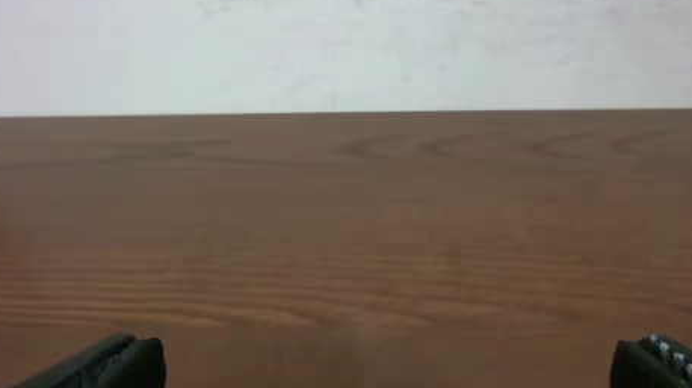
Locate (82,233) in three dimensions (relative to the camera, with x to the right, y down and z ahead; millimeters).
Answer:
(-220, 33, 433)

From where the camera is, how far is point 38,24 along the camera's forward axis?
23.13 inches

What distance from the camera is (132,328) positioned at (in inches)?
13.24

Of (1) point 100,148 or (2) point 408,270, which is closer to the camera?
(2) point 408,270

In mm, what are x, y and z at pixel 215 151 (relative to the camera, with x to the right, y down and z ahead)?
(-139, -46, 544)

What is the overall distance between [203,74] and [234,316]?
0.36 m

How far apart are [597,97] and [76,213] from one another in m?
0.58

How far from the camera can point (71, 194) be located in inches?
19.21

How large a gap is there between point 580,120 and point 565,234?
0.24 m

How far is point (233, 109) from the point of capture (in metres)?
0.62

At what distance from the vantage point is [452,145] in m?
0.53

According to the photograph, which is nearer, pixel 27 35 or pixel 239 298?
pixel 239 298

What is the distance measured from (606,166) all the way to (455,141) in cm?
15.7

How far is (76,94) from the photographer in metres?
0.63

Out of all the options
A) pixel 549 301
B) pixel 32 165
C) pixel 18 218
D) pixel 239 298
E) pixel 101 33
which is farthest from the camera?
pixel 101 33

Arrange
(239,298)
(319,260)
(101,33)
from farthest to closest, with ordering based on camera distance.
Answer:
(101,33) > (319,260) > (239,298)

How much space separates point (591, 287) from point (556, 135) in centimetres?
24.9

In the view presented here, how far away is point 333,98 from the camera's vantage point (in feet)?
1.99

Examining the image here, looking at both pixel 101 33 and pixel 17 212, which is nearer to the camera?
pixel 17 212

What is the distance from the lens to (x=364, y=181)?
0.47m

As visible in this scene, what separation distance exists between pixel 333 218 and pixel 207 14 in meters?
0.30

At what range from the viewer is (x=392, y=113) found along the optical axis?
0.61 m

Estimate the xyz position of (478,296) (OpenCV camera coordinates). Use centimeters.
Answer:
(9.3, 7.2, 33.6)
